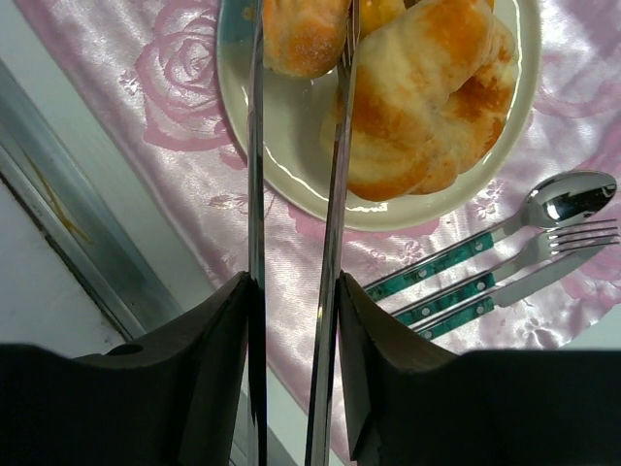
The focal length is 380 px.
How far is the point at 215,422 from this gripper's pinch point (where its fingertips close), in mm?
63

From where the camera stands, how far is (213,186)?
235mm

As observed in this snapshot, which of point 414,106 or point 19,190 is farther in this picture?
point 19,190

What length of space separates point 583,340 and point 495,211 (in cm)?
16.3

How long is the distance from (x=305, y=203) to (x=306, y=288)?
62mm

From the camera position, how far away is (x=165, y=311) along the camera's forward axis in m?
0.25

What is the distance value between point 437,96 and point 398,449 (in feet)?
0.52

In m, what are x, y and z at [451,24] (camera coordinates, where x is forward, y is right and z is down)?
(0.161, 0.060, -0.092)

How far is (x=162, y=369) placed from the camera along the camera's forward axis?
0.205ft

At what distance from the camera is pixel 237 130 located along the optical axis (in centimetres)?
22.5

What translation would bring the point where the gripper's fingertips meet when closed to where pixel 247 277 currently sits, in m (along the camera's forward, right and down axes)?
(-0.005, -0.018, -0.002)

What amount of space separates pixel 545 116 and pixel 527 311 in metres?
0.15

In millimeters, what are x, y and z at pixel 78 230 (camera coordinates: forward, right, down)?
(229, -142, -5)

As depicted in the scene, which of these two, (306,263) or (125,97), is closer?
(125,97)

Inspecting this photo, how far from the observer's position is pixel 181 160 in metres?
0.23

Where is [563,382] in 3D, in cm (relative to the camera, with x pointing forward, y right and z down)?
(3.2, 2.2, 1.2)

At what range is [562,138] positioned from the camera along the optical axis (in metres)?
0.28

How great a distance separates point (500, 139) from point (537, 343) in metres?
0.18

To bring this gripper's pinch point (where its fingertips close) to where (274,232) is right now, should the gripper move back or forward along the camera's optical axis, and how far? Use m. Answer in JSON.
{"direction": "forward", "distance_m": 0.102}

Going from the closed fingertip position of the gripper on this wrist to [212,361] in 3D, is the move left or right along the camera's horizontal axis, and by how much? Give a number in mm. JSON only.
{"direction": "left", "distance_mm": 18}

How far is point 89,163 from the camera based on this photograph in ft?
0.73

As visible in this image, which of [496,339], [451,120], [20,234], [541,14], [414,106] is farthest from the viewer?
[496,339]

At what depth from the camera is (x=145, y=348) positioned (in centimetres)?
7.7

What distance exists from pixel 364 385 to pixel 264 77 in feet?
0.63

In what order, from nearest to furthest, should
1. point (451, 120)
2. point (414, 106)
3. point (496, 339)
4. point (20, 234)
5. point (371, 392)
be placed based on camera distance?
1. point (371, 392)
2. point (414, 106)
3. point (451, 120)
4. point (20, 234)
5. point (496, 339)

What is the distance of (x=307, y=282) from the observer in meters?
0.27

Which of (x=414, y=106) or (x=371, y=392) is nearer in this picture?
(x=371, y=392)
